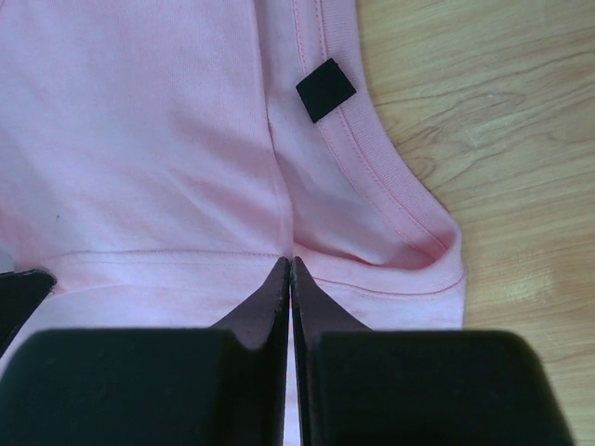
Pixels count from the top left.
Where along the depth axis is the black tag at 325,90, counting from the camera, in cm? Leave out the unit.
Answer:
13.7
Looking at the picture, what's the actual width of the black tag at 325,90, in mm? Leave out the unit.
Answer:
19
